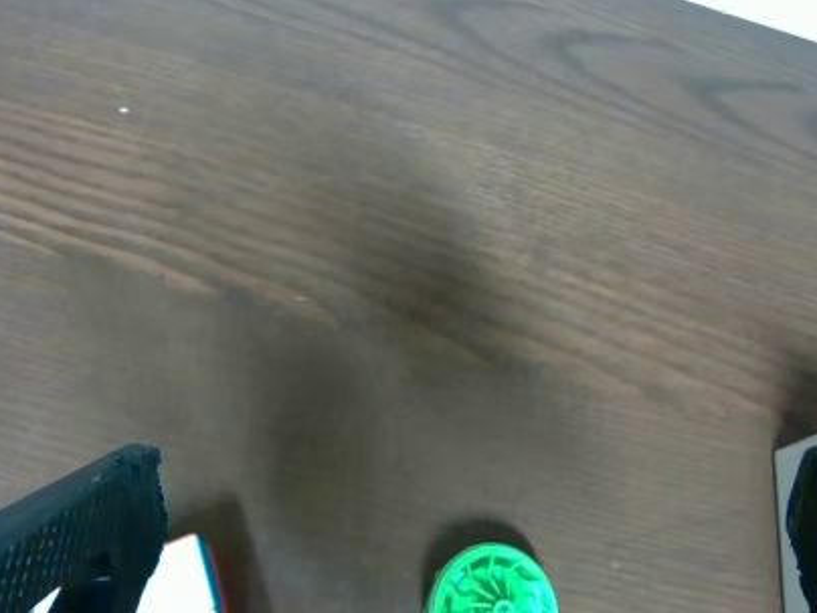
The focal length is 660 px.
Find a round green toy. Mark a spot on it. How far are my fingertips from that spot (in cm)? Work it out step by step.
Where the fingertips would meet: pixel (462, 482), depth ≈ 9.5 cm
Round green toy: pixel (492, 581), depth ≈ 25.8 cm
Forward = object depth - fingertip depth = 25.8 - 9.5 = 16.3 cm
Right of the fingertips ≈ 1.0 cm
Down from the fingertips ≈ 9.7 cm
Distance = √(forward² + right² + down²) = √(16.3² + 1.0² + 9.7²) = 19.0 cm
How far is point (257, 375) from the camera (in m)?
0.305
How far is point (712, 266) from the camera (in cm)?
40.1
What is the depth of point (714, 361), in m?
0.366
